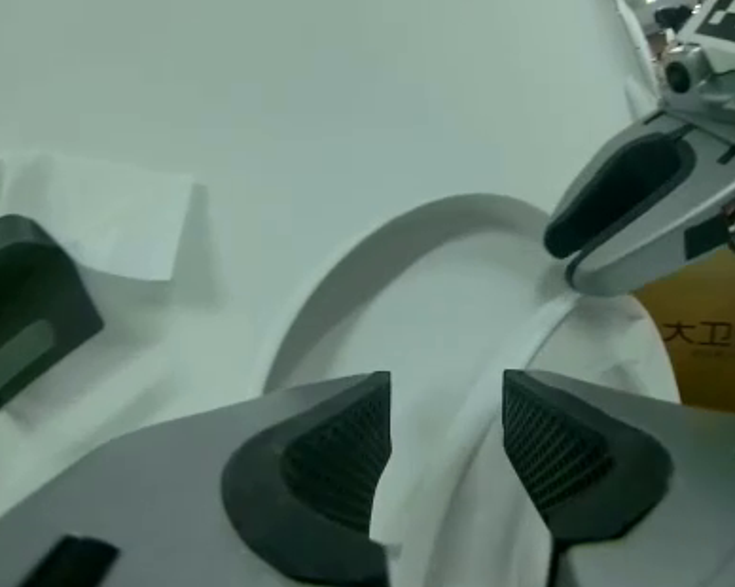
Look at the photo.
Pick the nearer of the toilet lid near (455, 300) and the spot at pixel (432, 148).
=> The toilet lid near (455, 300).
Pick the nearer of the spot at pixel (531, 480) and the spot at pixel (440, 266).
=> The spot at pixel (531, 480).
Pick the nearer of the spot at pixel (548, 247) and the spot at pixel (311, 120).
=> The spot at pixel (548, 247).
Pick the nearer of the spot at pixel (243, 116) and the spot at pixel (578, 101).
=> The spot at pixel (243, 116).
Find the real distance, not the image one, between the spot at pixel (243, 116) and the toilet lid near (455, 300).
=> Approx. 0.282 m.
